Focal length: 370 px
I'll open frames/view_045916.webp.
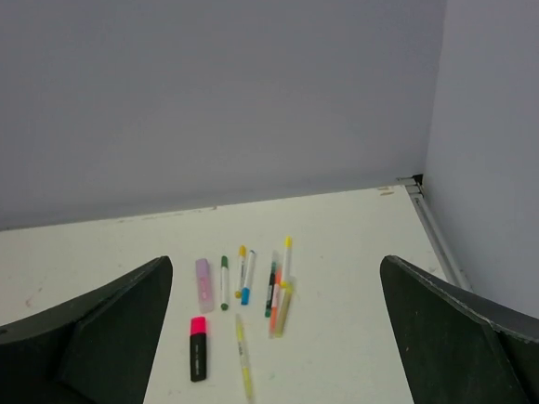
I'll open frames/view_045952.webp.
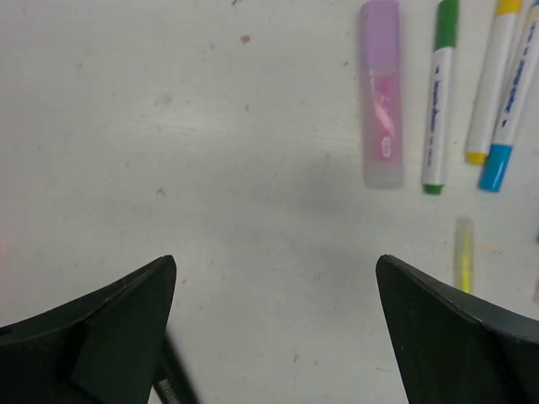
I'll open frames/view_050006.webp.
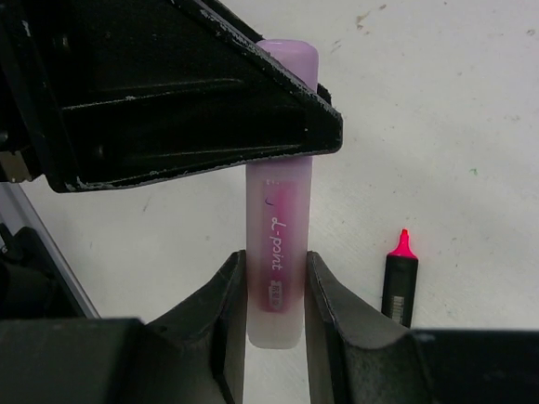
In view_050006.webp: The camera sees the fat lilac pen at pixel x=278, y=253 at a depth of 132 mm.
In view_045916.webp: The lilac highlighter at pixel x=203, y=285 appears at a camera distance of 688 mm.
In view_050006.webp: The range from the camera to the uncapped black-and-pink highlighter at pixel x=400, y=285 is 308 mm.
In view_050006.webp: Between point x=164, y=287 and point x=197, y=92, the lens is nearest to point x=197, y=92.
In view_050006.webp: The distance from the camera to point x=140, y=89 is 99 mm.
